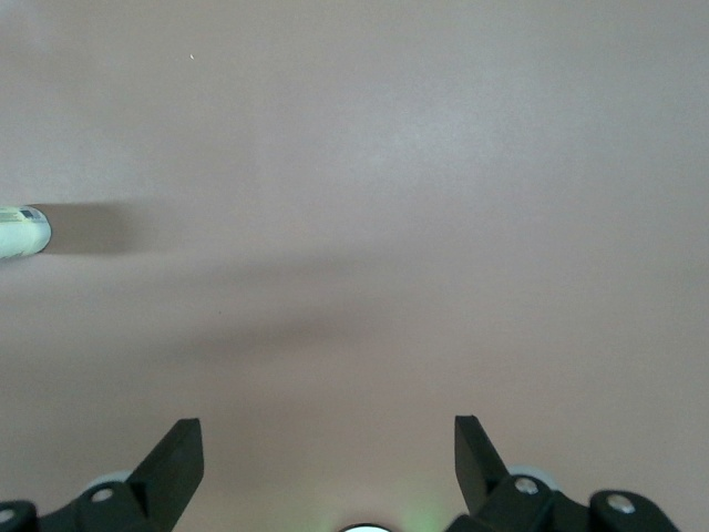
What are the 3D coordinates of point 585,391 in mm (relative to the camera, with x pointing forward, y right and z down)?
(662, 355, 193)

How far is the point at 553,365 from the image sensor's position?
2.148 feet

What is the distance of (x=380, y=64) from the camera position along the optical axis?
1.898 ft

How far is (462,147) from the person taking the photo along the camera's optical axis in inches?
23.51

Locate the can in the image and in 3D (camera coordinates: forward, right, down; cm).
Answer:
(22, 232), at (56.8, -44.8, -4.8)

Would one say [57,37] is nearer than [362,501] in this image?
Yes

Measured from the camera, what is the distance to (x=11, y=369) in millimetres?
669

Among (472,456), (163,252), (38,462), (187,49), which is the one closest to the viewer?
(472,456)

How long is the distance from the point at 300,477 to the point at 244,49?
65.3cm

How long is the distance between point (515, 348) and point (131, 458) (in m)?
0.641

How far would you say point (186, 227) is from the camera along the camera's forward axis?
62.4cm

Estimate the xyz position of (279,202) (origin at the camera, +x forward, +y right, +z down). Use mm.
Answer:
(615, -111, -94)

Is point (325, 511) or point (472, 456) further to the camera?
point (325, 511)

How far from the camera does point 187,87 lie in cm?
58.8

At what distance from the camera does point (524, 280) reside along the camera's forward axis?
631 mm

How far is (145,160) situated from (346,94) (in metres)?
0.299

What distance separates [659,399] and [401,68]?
0.635 m

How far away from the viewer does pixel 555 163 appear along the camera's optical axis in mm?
599
